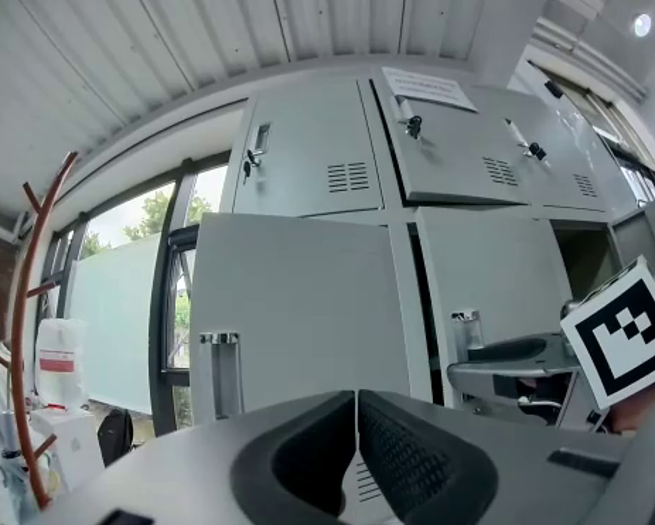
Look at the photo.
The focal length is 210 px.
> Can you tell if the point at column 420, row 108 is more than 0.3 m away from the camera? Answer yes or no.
Yes
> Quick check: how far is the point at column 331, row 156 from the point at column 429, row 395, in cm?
42.9 cm
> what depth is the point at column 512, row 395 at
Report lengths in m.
0.118 m
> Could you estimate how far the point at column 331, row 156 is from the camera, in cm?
39.0 cm
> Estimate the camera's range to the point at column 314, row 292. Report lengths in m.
0.258 m
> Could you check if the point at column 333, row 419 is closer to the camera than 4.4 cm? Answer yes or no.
No
